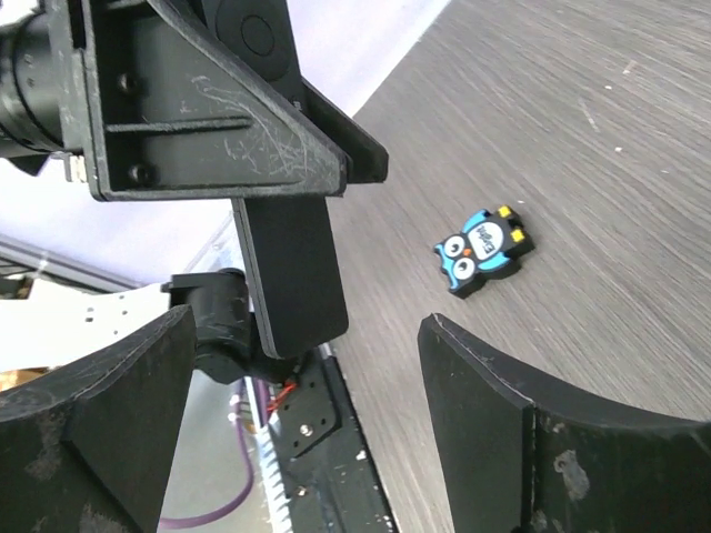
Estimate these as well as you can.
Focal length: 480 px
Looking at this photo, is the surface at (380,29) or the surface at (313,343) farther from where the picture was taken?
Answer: the surface at (380,29)
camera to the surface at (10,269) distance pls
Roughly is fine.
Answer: 24in
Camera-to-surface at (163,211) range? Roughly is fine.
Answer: 27in
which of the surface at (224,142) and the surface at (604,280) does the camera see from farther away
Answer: the surface at (604,280)
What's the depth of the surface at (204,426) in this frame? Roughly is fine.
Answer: 23in
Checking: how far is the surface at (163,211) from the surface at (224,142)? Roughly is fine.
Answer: 23in
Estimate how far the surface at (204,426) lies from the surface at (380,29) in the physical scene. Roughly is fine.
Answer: 21in
